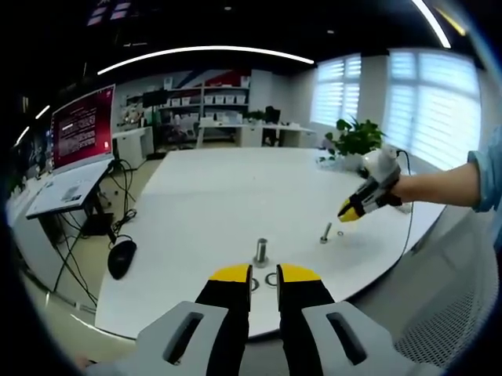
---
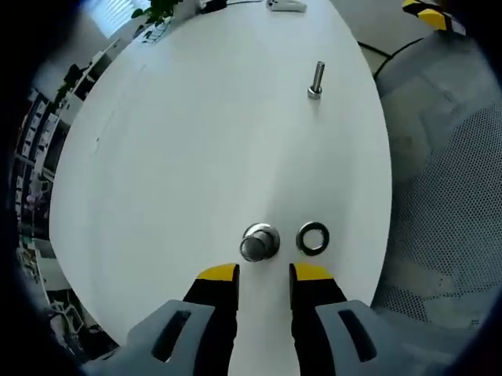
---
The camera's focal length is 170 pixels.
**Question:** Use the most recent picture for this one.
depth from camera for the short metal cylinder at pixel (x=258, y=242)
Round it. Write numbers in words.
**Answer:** Four inches

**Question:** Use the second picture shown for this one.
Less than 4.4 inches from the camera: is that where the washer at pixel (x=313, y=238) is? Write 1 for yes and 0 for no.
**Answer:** 0

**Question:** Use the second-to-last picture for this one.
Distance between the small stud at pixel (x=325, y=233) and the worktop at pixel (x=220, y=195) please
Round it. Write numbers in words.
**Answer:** Fifteen inches

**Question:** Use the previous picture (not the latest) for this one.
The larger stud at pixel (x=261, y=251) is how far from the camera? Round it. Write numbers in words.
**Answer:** Thirteen inches

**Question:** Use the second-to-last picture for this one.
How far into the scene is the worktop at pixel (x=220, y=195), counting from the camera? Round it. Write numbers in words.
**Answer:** Twenty-three inches

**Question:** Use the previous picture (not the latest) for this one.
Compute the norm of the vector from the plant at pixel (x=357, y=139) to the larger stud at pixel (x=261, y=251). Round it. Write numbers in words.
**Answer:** Thirty-seven inches

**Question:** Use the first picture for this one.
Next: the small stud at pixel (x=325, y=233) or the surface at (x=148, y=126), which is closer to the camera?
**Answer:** The small stud at pixel (x=325, y=233)

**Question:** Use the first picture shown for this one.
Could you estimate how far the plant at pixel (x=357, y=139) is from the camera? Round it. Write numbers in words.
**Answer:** Thirty-four inches

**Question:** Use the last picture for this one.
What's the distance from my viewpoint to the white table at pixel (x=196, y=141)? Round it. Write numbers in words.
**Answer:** Eight inches

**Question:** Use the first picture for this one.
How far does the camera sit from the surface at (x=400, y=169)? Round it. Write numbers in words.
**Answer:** Ten inches

